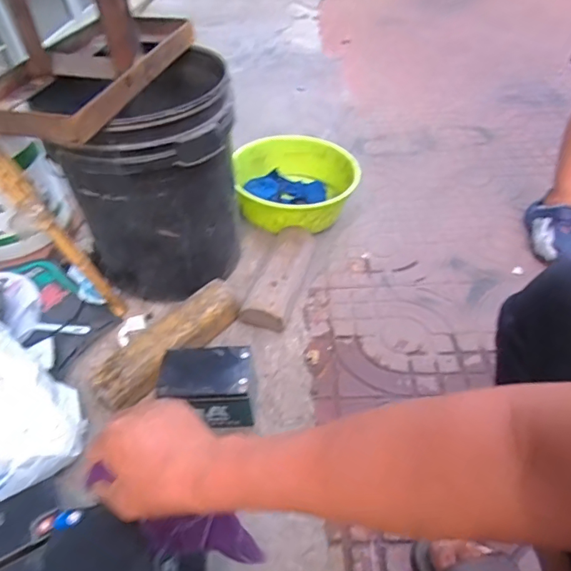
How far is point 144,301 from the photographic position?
102.1cm

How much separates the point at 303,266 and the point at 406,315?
25.0cm

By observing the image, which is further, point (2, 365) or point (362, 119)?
point (362, 119)

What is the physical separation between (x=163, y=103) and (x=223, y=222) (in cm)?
31.0

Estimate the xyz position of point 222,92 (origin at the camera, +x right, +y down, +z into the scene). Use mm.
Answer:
(-108, -334, 822)

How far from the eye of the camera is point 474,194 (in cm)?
135.9

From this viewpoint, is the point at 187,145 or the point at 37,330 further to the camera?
the point at 37,330

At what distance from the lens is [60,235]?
89.1cm

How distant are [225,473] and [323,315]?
2.297 feet

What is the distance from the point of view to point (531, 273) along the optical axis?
110.4cm

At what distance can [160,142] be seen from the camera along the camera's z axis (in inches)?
29.98

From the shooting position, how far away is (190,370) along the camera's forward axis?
30.44 inches

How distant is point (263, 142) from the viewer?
4.292 feet

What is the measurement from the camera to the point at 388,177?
1.454 meters

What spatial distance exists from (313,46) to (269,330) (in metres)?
1.818

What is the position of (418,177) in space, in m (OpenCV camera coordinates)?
(0.409, -0.332, 1.464)

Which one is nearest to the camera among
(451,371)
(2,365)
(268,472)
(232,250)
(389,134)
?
(268,472)

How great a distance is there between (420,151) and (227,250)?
34.92 inches

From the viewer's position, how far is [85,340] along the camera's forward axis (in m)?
0.918

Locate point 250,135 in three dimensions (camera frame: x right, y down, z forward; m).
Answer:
(-0.126, -0.542, 1.723)

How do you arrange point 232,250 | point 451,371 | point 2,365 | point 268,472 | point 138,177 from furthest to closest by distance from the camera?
point 232,250 → point 451,371 → point 138,177 → point 2,365 → point 268,472

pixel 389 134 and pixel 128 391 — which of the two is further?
pixel 389 134

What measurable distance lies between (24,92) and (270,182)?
63.4 centimetres
